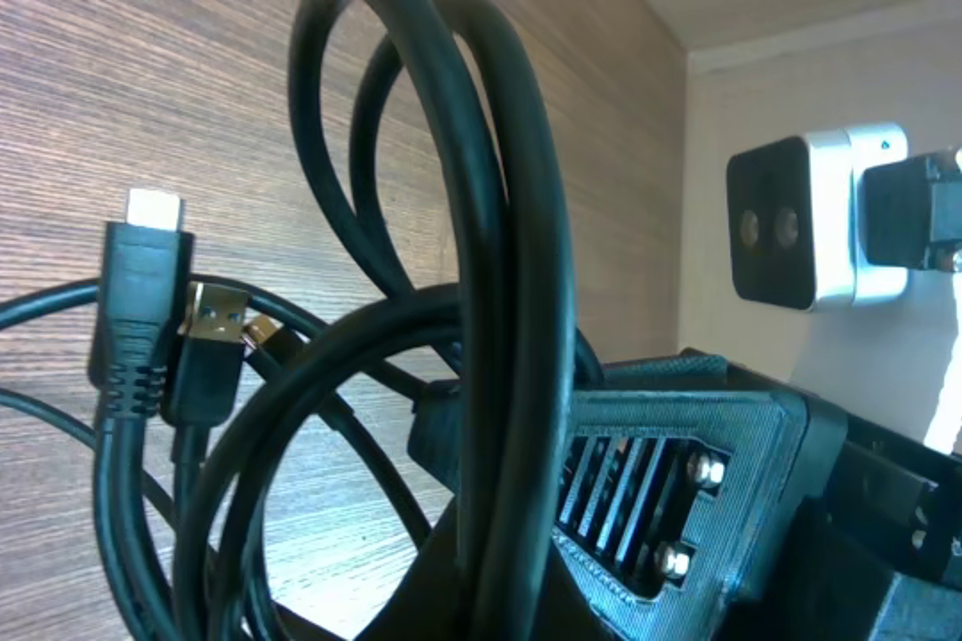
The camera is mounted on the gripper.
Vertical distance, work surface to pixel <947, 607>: 28cm
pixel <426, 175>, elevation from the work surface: 0cm
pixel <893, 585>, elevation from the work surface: 27cm
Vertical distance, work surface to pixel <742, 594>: 24cm
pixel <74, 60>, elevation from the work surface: 0cm
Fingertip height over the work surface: 22cm
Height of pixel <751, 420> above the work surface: 24cm
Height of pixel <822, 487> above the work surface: 26cm
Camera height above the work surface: 27cm
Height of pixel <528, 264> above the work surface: 24cm
